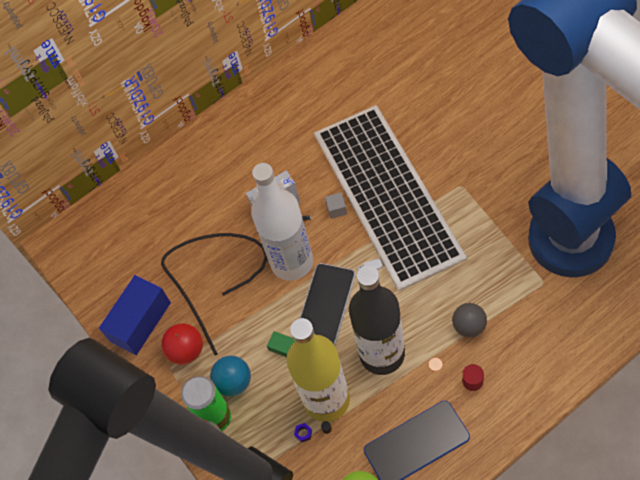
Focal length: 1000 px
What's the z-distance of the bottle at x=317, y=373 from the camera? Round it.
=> Roughly 1.4 m.
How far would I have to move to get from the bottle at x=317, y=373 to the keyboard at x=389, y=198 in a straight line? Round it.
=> Roughly 0.4 m.
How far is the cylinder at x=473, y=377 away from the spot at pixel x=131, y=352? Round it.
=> Roughly 0.6 m.
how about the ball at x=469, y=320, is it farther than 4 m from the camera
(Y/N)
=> N.
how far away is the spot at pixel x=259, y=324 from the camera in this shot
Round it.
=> Roughly 1.7 m.
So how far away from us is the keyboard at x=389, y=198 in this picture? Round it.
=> Roughly 1.8 m.
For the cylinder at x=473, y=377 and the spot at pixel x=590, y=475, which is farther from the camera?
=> The spot at pixel x=590, y=475.
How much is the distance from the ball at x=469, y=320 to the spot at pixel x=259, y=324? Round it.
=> Roughly 0.4 m.
